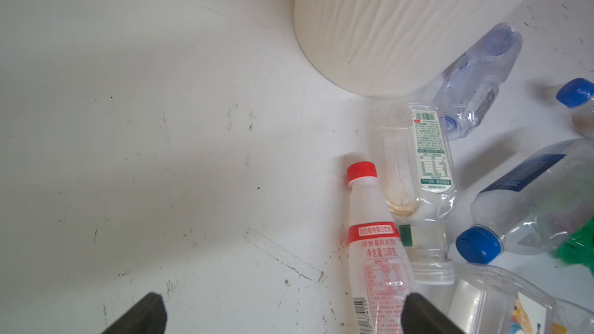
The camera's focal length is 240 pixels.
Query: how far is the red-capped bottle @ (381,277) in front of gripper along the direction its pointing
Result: approximately 77 mm
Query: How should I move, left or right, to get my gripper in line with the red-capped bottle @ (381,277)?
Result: right
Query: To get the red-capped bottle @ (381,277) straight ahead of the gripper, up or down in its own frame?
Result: down
